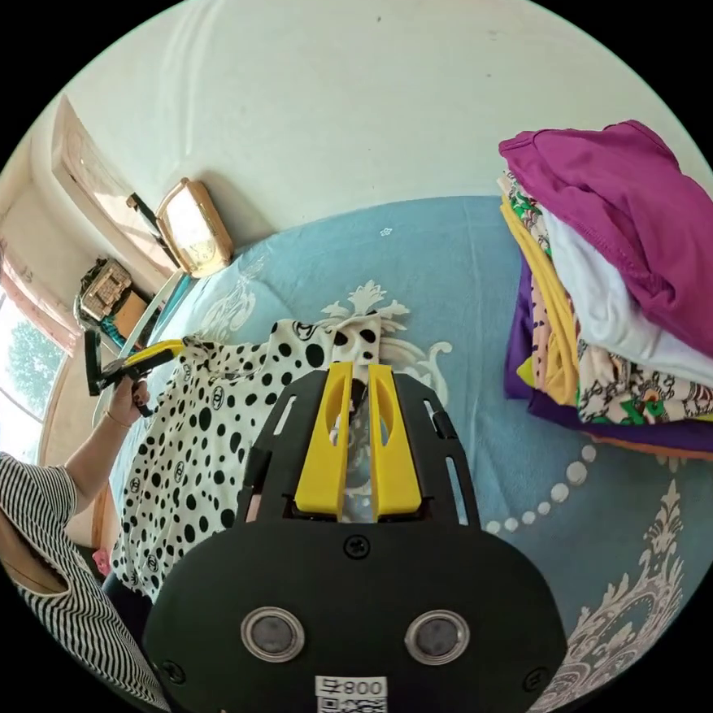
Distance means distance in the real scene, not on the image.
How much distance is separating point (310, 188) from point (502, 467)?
602 millimetres

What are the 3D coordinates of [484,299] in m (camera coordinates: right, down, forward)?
(0.134, -0.061, 0.214)

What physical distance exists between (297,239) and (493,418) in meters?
0.51

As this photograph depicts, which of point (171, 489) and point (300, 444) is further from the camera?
point (171, 489)

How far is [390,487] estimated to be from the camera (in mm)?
61

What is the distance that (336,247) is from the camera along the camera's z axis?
380mm

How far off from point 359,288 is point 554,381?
0.25m

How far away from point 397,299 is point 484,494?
213 mm

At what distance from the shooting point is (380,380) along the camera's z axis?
0.11m

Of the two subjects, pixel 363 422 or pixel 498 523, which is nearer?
pixel 498 523

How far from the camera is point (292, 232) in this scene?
0.53 metres

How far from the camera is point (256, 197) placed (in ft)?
1.62

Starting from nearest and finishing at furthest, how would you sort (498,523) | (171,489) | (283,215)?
(498,523), (171,489), (283,215)

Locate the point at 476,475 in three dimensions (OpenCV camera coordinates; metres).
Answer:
(0.090, 0.086, 0.141)

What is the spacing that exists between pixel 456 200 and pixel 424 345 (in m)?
0.30

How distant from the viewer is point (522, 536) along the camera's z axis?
0.331 feet

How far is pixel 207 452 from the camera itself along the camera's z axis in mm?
246

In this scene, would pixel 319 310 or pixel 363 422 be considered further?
pixel 319 310

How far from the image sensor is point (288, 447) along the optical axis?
0.236 feet

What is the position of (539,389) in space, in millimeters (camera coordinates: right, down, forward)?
(114, 18, 115)

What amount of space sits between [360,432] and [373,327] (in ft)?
0.35

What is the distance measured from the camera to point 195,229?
0.57m

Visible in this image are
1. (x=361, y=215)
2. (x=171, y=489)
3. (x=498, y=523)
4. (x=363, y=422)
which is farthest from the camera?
(x=361, y=215)
